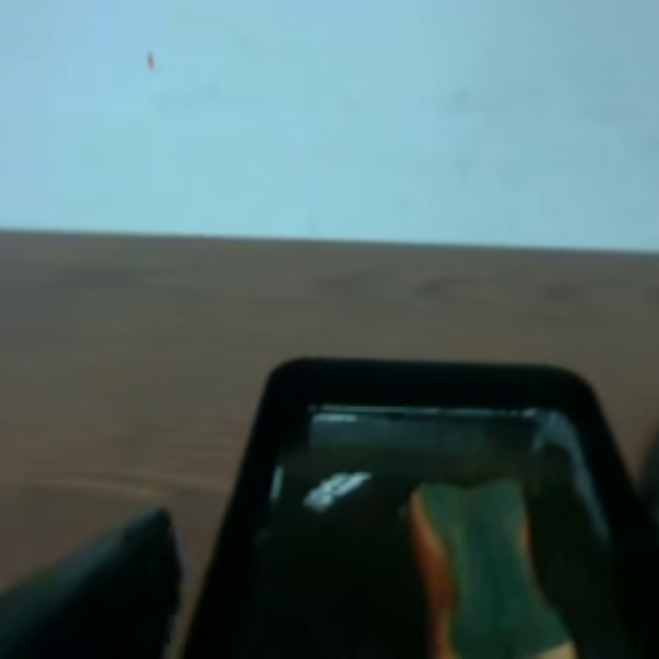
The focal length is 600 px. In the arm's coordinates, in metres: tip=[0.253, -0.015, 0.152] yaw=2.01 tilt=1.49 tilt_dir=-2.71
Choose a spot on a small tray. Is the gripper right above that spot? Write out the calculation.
Small tray: at (423, 378)
Going straight down, the gripper lands: below the picture
Error right in the picture ≈ 0.016 m
Error up in the picture ≈ 0.230 m
Picture right, in the arm's axes = (cos(yaw), sin(yaw)) = (cos(2.01), sin(2.01)) = (-0.425, 0.905)
Picture up, in the arm's axes = (-sin(yaw), cos(yaw)) = (-0.905, -0.425)
Move = error right * picture right + error up * picture up = 0.016 * (-0.425, 0.905) + 0.230 * (-0.905, -0.425) = (-0.215, -0.083) m
New position = tip + move = (0.253, -0.015) + (-0.215, -0.083) = (0.038, -0.098) m
Distance to move = sqrt((-0.215)^2 + (-0.083)^2) = 0.230 m
Lined up (within 0.02 m)? 0.230 >= 0.02, so no
